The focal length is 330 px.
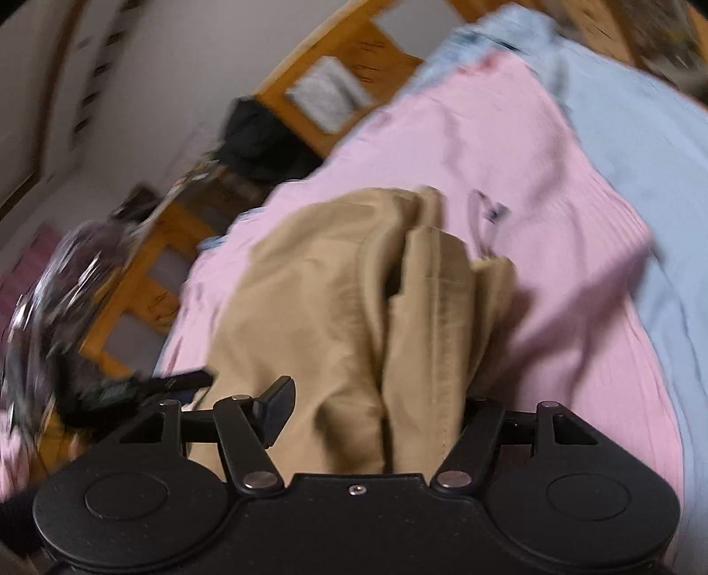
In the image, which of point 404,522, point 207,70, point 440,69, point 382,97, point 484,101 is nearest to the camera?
point 404,522

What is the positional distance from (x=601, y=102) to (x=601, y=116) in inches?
1.09

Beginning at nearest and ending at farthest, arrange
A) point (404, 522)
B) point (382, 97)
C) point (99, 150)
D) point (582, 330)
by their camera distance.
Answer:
point (404, 522)
point (582, 330)
point (382, 97)
point (99, 150)

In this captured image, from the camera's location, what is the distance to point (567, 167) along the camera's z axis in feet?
0.617

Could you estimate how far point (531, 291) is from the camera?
0.138 meters

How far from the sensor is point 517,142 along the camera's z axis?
0.745 feet

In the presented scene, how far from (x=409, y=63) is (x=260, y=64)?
6.308ft

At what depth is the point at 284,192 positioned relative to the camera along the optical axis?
686 millimetres

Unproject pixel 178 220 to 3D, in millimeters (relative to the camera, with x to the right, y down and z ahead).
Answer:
(-561, -270, 905)

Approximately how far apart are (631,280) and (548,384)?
0.070 m

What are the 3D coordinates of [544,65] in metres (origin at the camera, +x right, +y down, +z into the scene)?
(0.227, -0.293, 0.273)

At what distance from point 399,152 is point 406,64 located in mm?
284

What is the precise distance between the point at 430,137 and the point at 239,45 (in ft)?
7.402

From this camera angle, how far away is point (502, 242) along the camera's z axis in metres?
0.182

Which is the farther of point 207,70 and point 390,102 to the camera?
point 207,70

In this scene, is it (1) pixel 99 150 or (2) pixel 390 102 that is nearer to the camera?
(2) pixel 390 102

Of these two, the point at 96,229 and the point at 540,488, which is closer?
the point at 540,488

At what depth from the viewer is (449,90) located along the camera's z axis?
1.392 ft

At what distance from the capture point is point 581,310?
115mm

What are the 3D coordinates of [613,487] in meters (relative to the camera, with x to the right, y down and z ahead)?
(0.051, 0.036, 0.044)

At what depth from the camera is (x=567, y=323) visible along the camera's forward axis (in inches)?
4.63

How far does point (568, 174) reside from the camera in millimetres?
185

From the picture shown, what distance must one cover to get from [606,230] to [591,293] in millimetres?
44
